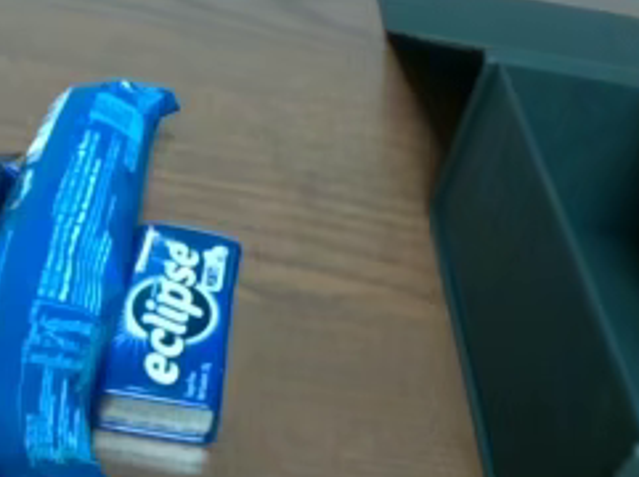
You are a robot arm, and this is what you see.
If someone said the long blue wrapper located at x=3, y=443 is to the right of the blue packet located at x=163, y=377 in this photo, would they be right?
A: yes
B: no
B: no
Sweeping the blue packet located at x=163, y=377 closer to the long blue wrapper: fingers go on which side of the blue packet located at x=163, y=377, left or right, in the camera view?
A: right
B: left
A: right
